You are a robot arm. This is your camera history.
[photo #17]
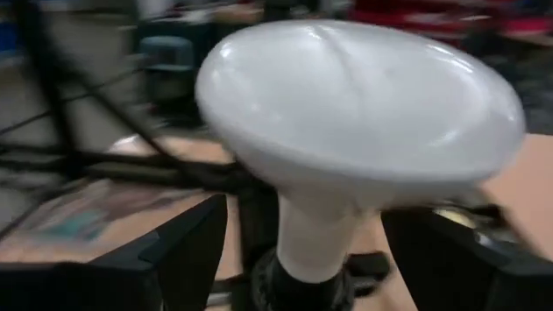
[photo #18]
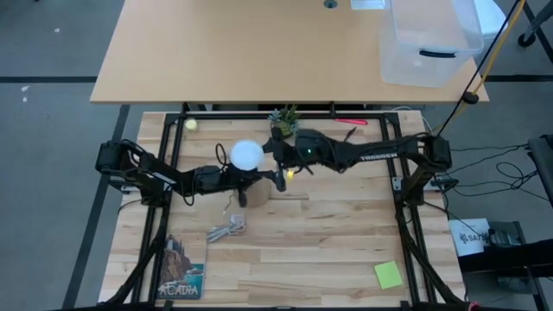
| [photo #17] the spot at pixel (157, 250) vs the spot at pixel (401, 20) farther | The spot at pixel (401, 20) |
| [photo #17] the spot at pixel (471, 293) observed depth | 6 cm |
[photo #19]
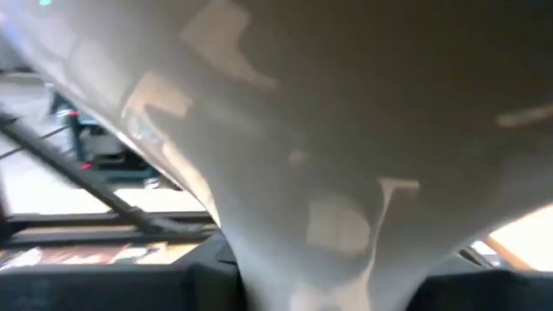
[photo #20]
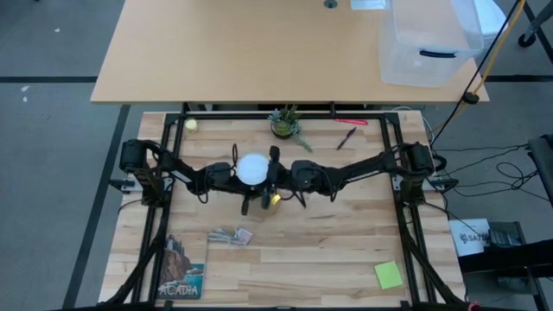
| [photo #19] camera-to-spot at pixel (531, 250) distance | 47 cm |
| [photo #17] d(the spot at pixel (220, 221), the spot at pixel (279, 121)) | 4 cm |
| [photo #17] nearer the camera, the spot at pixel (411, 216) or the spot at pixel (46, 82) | The spot at pixel (411, 216) |
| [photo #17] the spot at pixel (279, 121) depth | 8 cm |
